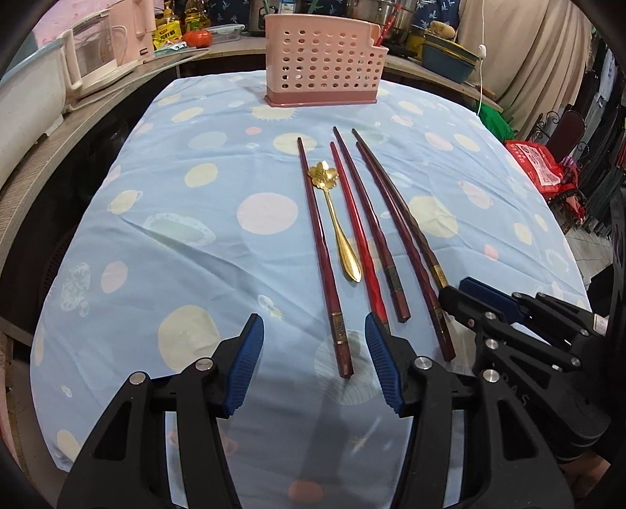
In camera coordinates, the spot at pixel [439, 360] has a depth of 13.7 centimeters.
The spot at pixel [160, 374] has a depth from the camera of 11.5 centimeters.
The distance of the spot at pixel [251, 161] from the spot at pixel [439, 360] is about 23.9 centimeters.
Relative to the camera, the spot at pixel [293, 169] sits at a depth of 22.3 centimeters.
Looking through the camera, the spot at pixel [454, 157] is about 27.6 centimeters away.
